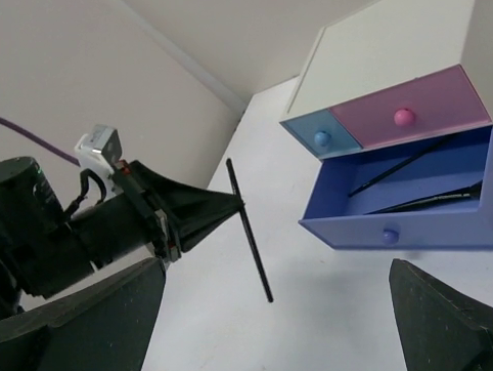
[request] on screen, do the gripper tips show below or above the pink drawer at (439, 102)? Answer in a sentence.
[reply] The gripper tips appear below the pink drawer at (439, 102) in the image.
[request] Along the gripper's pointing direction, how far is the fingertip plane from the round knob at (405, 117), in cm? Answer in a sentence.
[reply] To be level with the round knob at (405, 117), the gripper must still advance 25.3 cm.
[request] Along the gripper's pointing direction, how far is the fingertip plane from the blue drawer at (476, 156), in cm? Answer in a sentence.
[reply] To be level with the blue drawer at (476, 156), the gripper must still advance 27.4 cm.
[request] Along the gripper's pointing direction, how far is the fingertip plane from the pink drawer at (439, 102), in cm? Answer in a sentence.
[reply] To be level with the pink drawer at (439, 102), the gripper must still advance 24.3 cm.
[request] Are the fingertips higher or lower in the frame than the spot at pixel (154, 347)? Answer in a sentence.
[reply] In the frame, the fingertips appear higher than the spot at pixel (154, 347).
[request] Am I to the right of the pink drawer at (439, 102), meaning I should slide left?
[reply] No
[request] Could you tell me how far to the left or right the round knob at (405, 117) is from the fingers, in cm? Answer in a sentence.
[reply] Laterally, the round knob at (405, 117) lies away from the gripper tips by 11.9 cm right.
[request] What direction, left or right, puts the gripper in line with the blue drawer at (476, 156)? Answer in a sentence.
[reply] Aligning the TCP with the blue drawer at (476, 156) requires a shift to the right.
